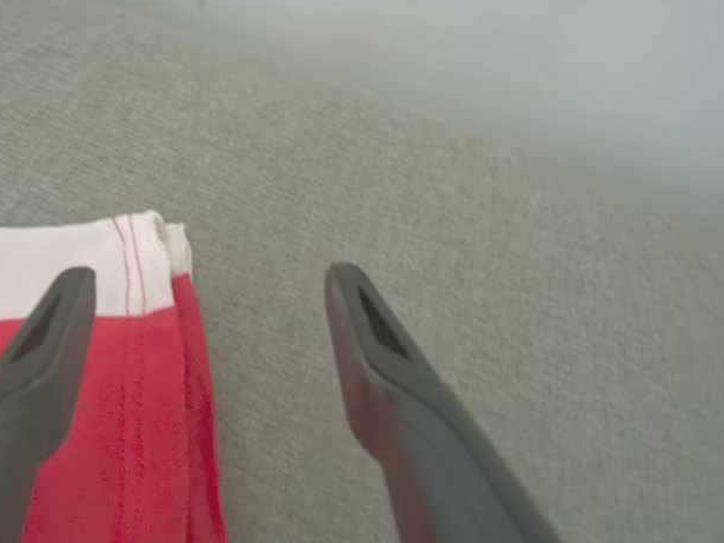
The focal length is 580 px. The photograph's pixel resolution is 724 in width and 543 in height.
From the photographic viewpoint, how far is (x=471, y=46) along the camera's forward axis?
36.7cm

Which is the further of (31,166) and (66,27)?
(66,27)

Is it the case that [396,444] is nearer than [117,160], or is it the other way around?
[396,444]

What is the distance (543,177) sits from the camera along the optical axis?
24.9 centimetres

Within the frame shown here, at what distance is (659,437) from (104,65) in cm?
23.6

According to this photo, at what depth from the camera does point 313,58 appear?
0.393 meters

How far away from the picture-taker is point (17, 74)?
0.201 m

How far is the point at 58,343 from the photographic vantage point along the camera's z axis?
7.9 centimetres

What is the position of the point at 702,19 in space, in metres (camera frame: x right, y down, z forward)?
(0.169, -0.128, 0.328)

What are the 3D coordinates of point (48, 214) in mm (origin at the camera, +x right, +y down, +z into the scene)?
(-101, -19, 171)

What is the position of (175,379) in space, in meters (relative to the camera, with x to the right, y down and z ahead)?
(-0.050, 0.030, 0.151)

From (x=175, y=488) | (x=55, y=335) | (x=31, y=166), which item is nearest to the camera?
(x=55, y=335)

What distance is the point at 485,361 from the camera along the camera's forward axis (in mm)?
193

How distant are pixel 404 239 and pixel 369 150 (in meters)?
0.044

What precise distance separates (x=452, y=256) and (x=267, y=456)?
97 mm

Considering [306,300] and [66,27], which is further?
[66,27]

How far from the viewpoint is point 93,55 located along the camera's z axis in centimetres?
21.7

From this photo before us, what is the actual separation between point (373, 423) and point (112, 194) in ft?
0.444

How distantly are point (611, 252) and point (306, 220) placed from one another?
4.52 inches

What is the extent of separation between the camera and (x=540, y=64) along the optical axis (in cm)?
36.7

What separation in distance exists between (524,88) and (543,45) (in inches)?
1.22

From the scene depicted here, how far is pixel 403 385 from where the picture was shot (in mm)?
89

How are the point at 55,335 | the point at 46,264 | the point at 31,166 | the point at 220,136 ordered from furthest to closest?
the point at 220,136 > the point at 31,166 > the point at 46,264 > the point at 55,335
